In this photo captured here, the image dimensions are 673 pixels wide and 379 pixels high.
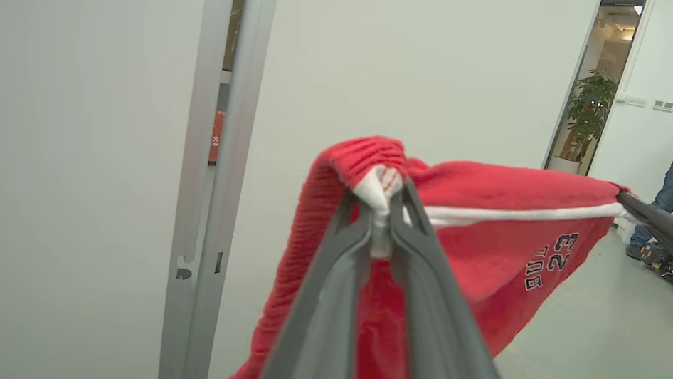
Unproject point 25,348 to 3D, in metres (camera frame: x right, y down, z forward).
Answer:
(-0.378, 0.193, 0.448)

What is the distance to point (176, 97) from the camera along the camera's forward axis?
431 millimetres

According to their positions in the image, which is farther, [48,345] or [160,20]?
[48,345]

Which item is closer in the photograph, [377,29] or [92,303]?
[92,303]

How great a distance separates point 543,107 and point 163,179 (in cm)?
99.8

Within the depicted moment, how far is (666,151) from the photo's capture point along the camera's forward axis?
250.0 centimetres

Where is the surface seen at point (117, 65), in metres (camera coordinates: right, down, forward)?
(-0.240, -0.136, 0.386)

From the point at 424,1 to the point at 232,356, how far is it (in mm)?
714

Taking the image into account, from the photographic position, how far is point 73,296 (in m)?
0.459

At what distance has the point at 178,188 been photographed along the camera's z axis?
47.9 centimetres

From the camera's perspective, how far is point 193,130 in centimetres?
46.0

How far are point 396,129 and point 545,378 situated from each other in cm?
51.9

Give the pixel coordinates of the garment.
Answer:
(504, 254)

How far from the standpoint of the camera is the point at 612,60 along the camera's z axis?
9.369 feet

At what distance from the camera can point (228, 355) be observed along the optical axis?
0.636 metres

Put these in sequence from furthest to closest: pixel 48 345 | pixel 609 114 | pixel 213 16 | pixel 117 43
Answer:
pixel 609 114
pixel 48 345
pixel 213 16
pixel 117 43

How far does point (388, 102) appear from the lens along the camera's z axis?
622 mm

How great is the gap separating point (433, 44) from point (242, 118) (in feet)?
1.272
